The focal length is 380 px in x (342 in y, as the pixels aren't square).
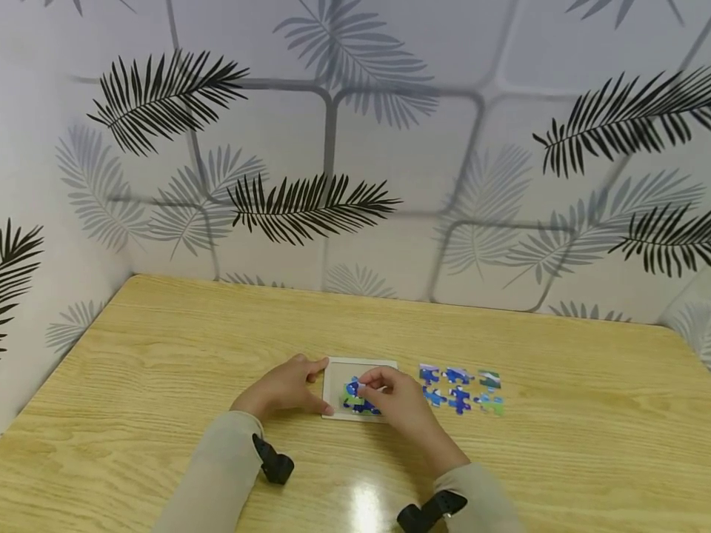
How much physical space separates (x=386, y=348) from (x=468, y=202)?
0.917 ft

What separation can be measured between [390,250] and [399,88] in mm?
273

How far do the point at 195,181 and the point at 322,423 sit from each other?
43.5 cm

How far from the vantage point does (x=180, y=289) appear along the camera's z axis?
68.4 centimetres

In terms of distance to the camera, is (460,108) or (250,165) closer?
(460,108)

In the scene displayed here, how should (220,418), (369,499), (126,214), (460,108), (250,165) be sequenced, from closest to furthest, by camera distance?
(220,418) → (369,499) → (460,108) → (250,165) → (126,214)

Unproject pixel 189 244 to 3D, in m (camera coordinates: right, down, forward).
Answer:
(-0.296, -0.044, 0.655)

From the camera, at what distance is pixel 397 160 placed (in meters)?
0.547

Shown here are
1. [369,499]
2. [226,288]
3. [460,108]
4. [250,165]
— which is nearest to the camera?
[369,499]

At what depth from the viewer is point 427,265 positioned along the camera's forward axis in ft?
2.201

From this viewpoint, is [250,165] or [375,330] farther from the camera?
[375,330]

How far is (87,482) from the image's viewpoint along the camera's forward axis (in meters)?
0.420

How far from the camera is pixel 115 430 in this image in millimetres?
471

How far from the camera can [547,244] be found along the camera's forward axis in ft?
2.079

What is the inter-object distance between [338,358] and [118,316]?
0.387 m

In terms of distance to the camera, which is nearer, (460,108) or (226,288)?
(460,108)

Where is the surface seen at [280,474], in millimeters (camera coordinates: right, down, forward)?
(-87, 264, 431)

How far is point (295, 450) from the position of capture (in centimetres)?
47.9

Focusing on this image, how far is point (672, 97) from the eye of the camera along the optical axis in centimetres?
49.2

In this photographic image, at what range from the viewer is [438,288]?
2.315 ft

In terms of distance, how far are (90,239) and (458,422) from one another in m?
0.638

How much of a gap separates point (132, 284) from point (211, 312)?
7.12 inches

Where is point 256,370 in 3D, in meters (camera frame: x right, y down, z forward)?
(-0.150, 0.174, 0.565)
